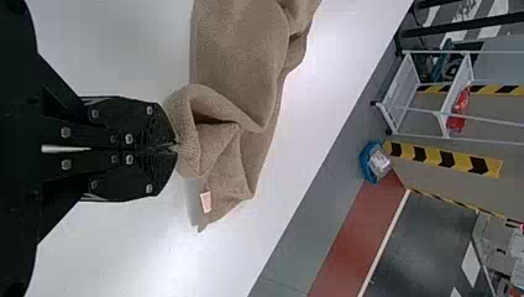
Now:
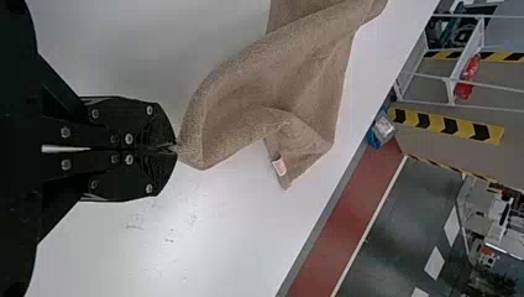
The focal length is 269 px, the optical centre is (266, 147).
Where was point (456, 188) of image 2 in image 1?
[470, 223]
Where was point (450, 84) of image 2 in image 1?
[441, 118]
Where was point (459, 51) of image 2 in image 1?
[449, 85]
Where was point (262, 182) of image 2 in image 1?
[187, 231]
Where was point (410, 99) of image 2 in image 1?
[405, 133]
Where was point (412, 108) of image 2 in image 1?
[407, 141]
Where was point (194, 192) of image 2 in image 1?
[101, 245]
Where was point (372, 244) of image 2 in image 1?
[380, 283]
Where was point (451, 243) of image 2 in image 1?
[473, 283]
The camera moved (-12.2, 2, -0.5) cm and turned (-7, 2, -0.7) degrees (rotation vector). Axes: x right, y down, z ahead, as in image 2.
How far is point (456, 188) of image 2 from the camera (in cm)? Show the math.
Match in image 1: (470, 223)
Lens distortion: small
Corrected for the turn = (470, 223) rotated by (7, -2, 0.7) degrees = (450, 189)
Disparity in x = 450 − 456 = -6 px, too small to triangulate
Depth ≈ 534.2 cm
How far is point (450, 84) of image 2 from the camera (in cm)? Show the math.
Match in image 1: (441, 118)
Lens distortion: small
Corrected for the turn = (441, 118) rotated by (7, -2, 0.7) degrees = (432, 87)
Disparity in x = 432 − 450 = -18 px
Pixels from centre = 432 − 266 = 166 px
Depth = (focal length × move right − pixels from centre × move ahead) / disparity = (269 × (-12.2) − 166 × (-0.5)) / (-18) = (-3281.8 − (-83)) / (-18) = -3198.8 / (-18) = 177.7 cm
